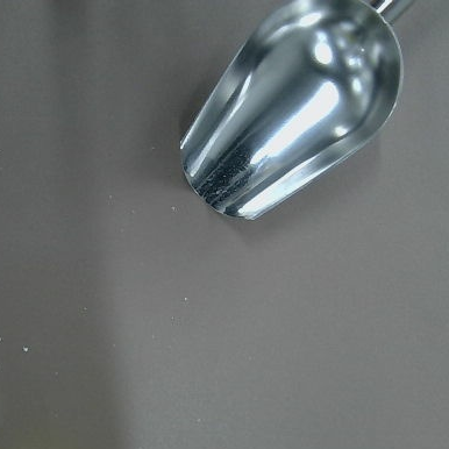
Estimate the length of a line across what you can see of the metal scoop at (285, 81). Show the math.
Real span ≈ 9.5 cm
Opposite edges: (245, 44), (359, 148)
Apparent span = sqrt((359 - 245)^2 + (148 - 44)^2) = 154 px
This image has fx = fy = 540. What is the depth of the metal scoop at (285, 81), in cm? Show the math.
Distance from the camera = focal length * real span / apparent span = 540 * 9.5 / 154 = 33.3 cm
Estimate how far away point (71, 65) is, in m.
0.364
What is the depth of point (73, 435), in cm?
38.3
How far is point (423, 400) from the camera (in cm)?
37.5
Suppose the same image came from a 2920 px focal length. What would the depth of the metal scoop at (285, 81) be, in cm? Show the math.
Distance from the camera = focal length * real span / apparent span = 2920 * 9.5 / 154 = 180.1 cm
